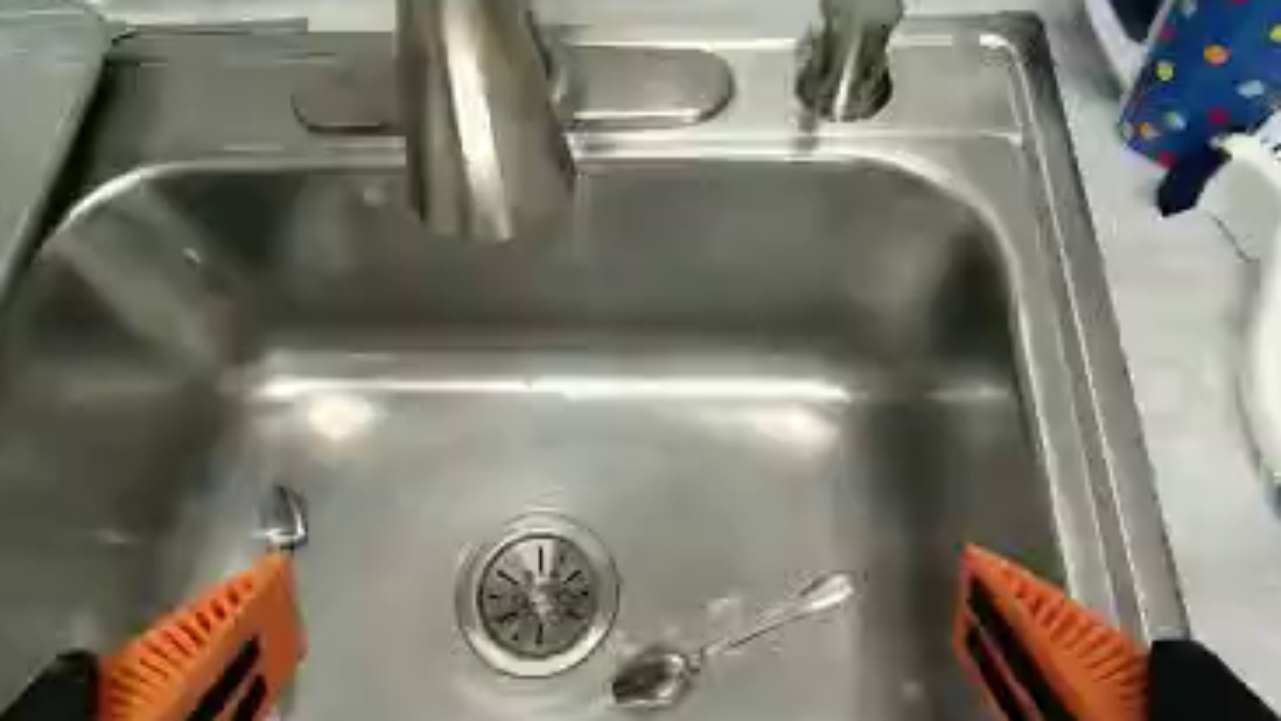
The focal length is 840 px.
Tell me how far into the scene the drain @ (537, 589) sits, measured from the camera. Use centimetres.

59.4

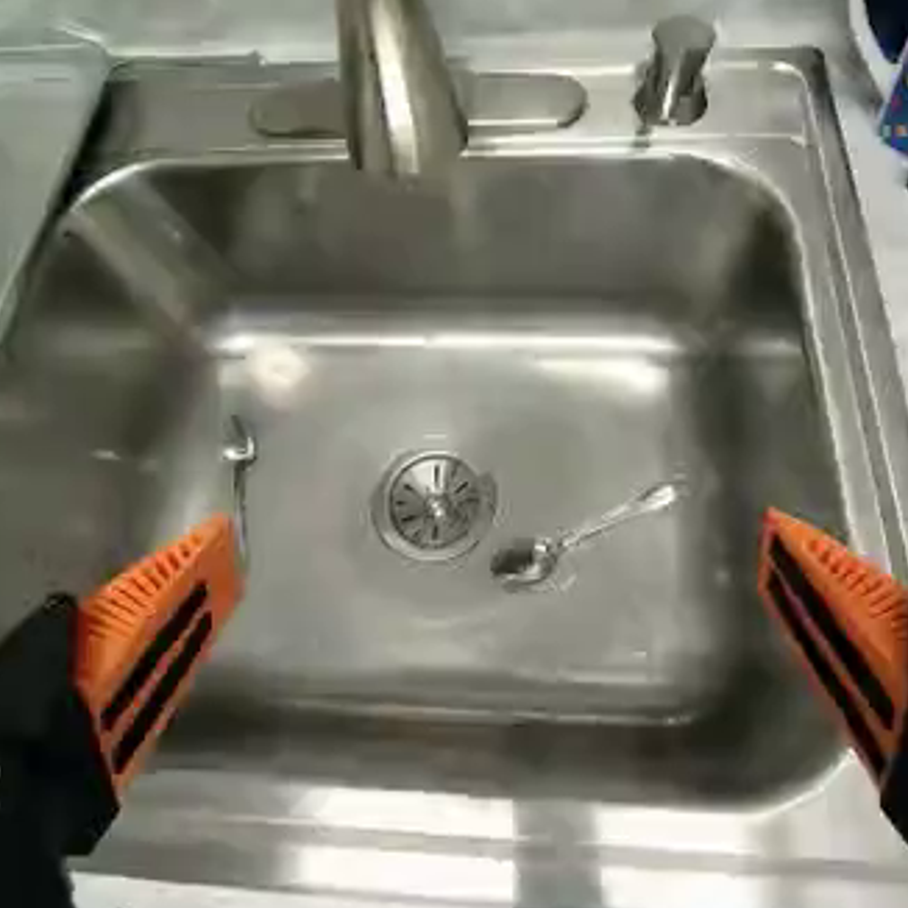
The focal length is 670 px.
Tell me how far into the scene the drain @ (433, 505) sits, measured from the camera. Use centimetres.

61.0

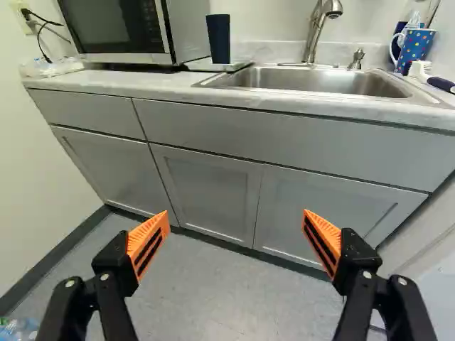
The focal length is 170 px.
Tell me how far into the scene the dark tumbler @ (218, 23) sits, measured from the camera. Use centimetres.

59.1

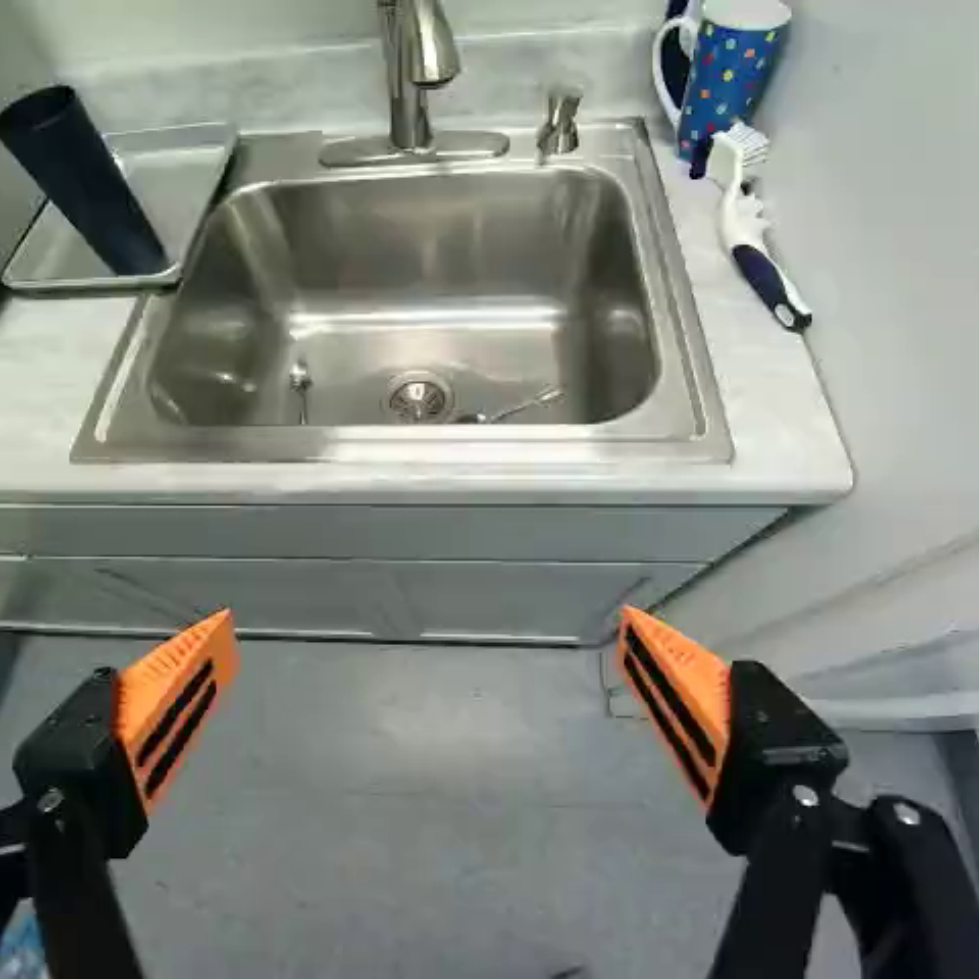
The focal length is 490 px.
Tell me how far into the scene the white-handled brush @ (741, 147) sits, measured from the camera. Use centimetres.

54.1

